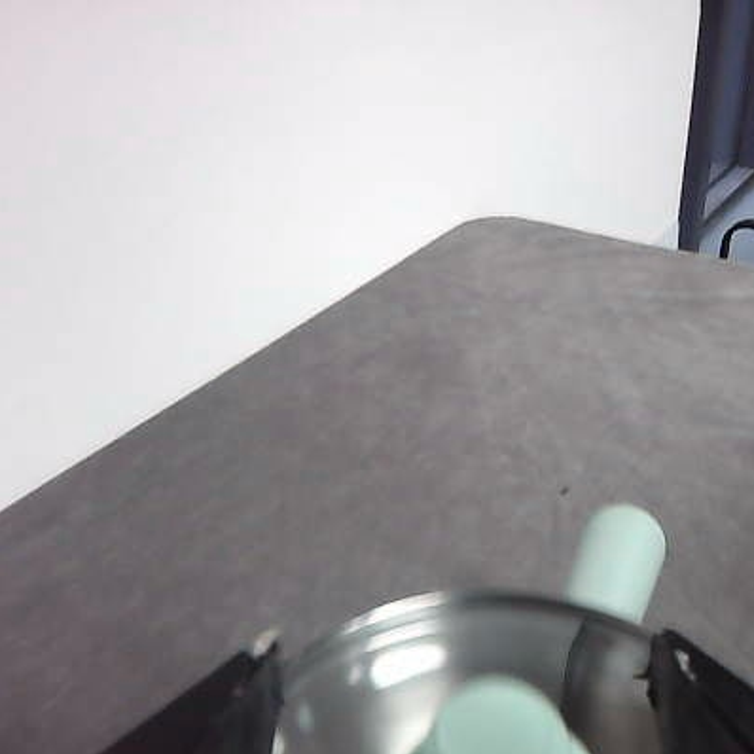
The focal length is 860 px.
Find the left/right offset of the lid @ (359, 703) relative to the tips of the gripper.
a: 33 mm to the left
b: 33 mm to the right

a

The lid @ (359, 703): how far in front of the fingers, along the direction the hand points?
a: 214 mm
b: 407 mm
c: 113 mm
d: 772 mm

c

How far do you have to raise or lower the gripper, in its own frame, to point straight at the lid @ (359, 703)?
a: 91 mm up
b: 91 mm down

b

